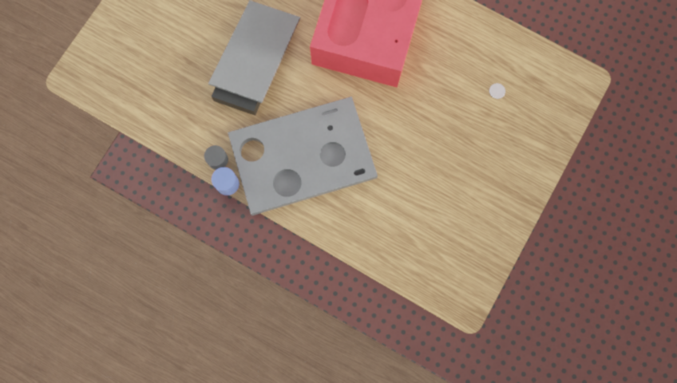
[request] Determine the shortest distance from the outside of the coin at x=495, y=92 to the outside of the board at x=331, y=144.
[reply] About 7.0 in.
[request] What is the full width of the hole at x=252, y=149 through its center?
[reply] About 1.3 in.
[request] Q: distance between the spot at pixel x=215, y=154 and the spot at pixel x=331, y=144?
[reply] About 5.9 in.
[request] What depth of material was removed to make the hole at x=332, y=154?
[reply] About 0.3 in.
